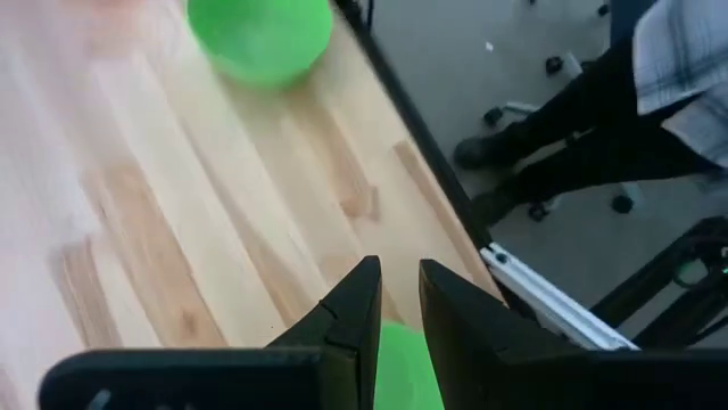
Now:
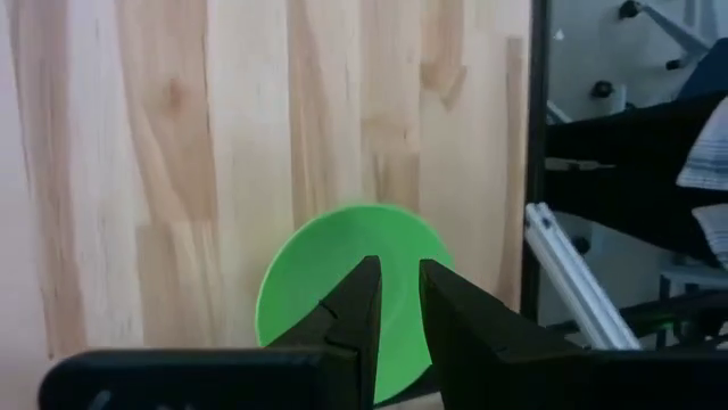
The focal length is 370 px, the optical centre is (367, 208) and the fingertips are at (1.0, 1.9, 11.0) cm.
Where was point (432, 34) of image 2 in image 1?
[339, 182]
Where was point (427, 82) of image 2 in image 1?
[352, 213]
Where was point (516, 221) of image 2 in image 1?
[478, 265]
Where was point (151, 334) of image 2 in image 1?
out of view
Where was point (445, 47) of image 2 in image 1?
[353, 184]
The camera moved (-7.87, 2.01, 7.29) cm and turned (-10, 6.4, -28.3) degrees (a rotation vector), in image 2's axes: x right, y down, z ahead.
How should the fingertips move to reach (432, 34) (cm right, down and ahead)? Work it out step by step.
In image 1: (339, 182)
Lens distortion: small
Without the rotation = (339, 182) rotated by (10, -6.4, 28.3) degrees = (330, 96)
Disparity in x = 330 - 432 = -102 px
Pixels from centre = 330 - 367 = -37 px
Depth = (focal length * move right - pixels from centre * move ahead) / disparity = (370 * (-7.87) - (-37) * 7.29) / (-102) = (-2911.9 - (-269.73)) / (-102) = -2642.17 / (-102) = 25.9 cm
Right of the camera = (x - centre x) * depth / focal length = (432 - 367) * 25.9 / 370 = 4.5 cm
Down from the camera = (y - centre y) * depth / focal length = (34 - 208) * 25.9 / 370 = -12.2 cm
Offset = (right, down, depth) - fingertips = (4.5, -12.2, 25.9) - (1.0, 1.9, 11.0) = (3.5, -14.1, 14.9) cm
If I closed now, would that point be between the fingertips? no
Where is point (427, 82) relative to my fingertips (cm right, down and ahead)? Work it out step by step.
In image 1: (352, 213)
Lens distortion: small
Without the rotation = (352, 213) rotated by (10, -6.4, 28.3) degrees = (327, 132)
Disparity in x = 327 - 427 = -100 px
Pixels from centre = 327 - 367 = -40 px
Depth = (focal length * move right - pixels from centre * move ahead) / disparity = (370 * (-7.87) - (-40) * 7.29) / (-100) = (-2911.9 - (-291.6)) / (-100) = -2620.3 / (-100) = 26.2 cm
Right of the camera = (x - centre x) * depth / focal length = (427 - 367) * 26.2 / 370 = 4.2 cm
Down from the camera = (y - centre y) * depth / focal length = (82 - 208) * 26.2 / 370 = -8.9 cm
Offset = (right, down, depth) - fingertips = (4.2, -8.9, 26.2) - (1.0, 1.9, 11.0) = (3.2, -10.8, 15.2) cm
If I closed now, would that point be between the fingertips? no
